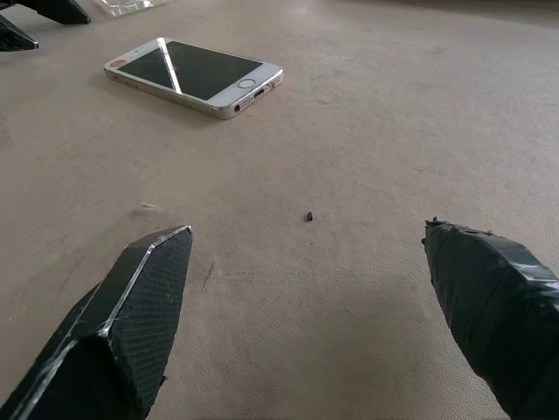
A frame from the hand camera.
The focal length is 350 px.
(1) In this picture, how far from the camera is pixel (393,172) (millimeters)? Roughly is fine. Write numbers in words.
Solution: One hundred fifty millimetres
(2) Where along the depth axis is pixel (265,204), counting from the camera (millimeters)? Roughly is fine. Write numbers in words.
Solution: One hundred forty-four millimetres
(3) Is the camera more than 230 millimetres away from pixel (165,216)?
Solution: No
(4) What's the distance to pixel (528,276) from the camera position (millimeters)? Roughly is fine. Write numbers in words.
Solution: Sixty-three millimetres
(5) What is the depth value of pixel (202,91) (millimeters)? Roughly is fine. Write numbers in words.
Solution: Two hundred five millimetres
(6) how far away is pixel (315,225) from the camera in this shot
Report lengths in millimeters. Roughly is fine. Write numbers in words.
Solution: One hundred thirty-three millimetres
(7) Less than 90 millimetres between the lens and pixel (468,193)?
Solution: No
